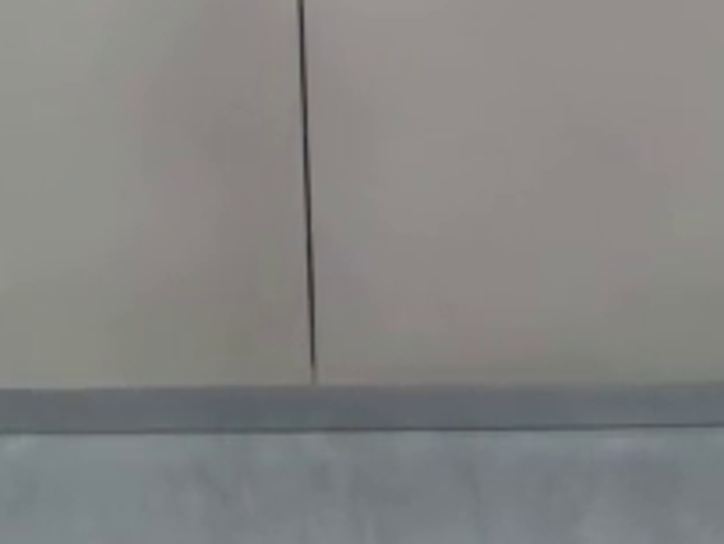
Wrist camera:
Prompt: Estimate how far the point at (517, 513) lies from the point at (174, 379) in the physical scene. Tell me briefly.
Response: Straight-line distance, the point at (174, 379) to the point at (517, 513): 0.290 meters.

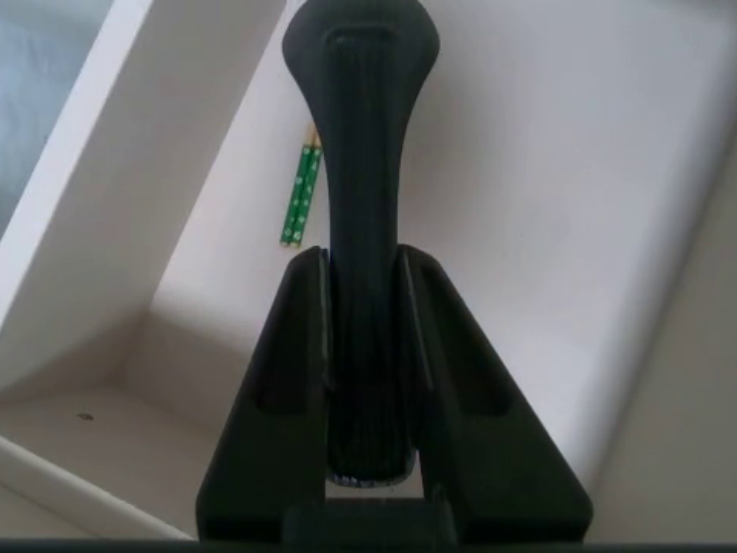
Prompt: Estimate how far the point at (304, 160) lies from the point at (648, 300) in the physical scene. Tell me briefly.
Response: Straight-line distance, the point at (648, 300) to the point at (304, 160): 0.252 meters.

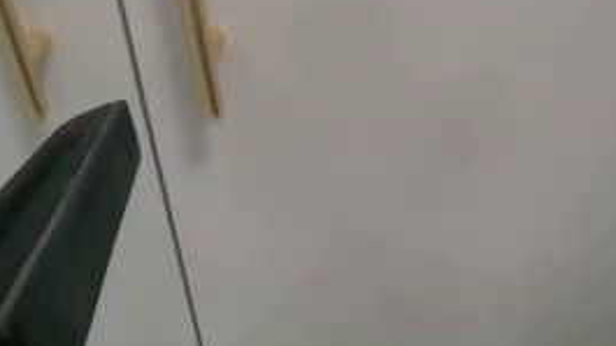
Prompt: Estimate how far the point at (603, 131) lies from the point at (235, 193) in the physical scene. Tell me briefly.
Response: Straight-line distance, the point at (235, 193) to the point at (603, 131): 0.181 meters.

